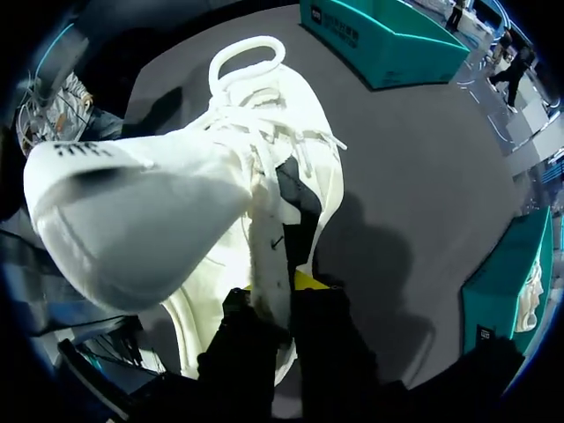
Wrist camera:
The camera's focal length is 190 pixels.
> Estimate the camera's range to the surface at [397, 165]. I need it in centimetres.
approx. 25.3cm
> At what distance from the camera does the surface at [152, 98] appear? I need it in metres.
approx. 0.371m
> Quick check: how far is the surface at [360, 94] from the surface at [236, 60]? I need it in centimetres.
approx. 31.0cm
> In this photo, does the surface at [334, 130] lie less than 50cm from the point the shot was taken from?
yes
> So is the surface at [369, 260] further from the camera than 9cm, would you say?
yes
